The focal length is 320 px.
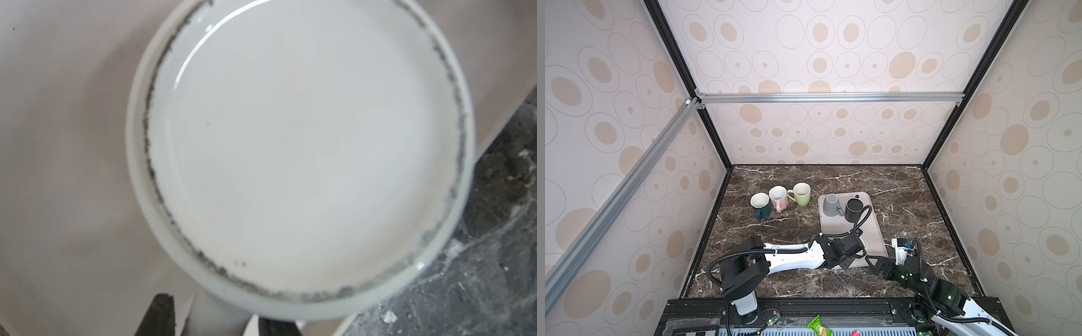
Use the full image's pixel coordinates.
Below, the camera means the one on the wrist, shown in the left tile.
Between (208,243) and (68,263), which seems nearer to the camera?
(208,243)

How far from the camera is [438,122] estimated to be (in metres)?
0.078

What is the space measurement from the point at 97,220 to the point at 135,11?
0.328 ft

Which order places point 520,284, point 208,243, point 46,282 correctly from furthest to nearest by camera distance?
point 520,284 > point 46,282 > point 208,243

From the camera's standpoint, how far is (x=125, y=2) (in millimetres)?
146

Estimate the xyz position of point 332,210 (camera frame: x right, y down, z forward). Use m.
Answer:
(0.013, 0.009, 0.074)

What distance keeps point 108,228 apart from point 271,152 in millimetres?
111

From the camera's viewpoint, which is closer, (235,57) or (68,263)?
(235,57)

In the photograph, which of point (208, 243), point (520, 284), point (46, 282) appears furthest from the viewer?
point (520, 284)

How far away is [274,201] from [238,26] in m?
0.039

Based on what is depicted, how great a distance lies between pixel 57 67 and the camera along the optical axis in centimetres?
14.3

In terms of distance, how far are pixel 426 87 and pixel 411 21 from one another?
0.015m

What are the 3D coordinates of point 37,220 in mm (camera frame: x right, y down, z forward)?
(-115, 25, 143)

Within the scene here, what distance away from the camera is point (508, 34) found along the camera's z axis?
0.162 metres

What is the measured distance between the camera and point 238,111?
0.073 metres

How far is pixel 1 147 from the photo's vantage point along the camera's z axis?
0.141 metres

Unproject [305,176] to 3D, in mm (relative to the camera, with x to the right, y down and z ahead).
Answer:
(8, 1, 74)

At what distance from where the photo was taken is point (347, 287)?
0.072m

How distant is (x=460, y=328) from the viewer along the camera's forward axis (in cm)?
16.4

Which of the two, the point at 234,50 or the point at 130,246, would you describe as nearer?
the point at 234,50

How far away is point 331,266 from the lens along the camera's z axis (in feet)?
0.238

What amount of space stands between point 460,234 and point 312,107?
0.122 meters

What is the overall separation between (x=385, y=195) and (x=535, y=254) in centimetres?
13.2
